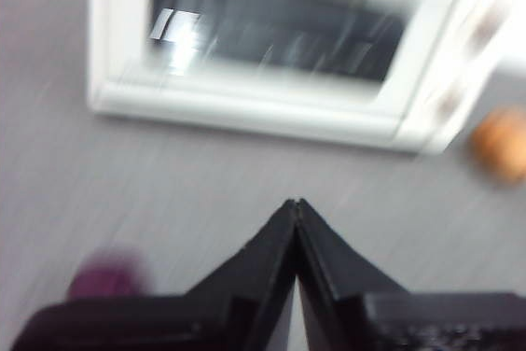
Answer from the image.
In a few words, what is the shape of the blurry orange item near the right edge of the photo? Roughly round
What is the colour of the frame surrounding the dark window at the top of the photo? The frame is white.
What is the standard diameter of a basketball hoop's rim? A standard basketball rim has an inside diameter of 18 inches, or about 45.7 centimetres.
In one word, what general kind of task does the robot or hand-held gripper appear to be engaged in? Manipulation
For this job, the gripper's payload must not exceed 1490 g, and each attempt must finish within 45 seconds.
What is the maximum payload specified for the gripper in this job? The maximum payload is 1490 g.
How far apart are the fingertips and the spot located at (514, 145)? 15.9 inches
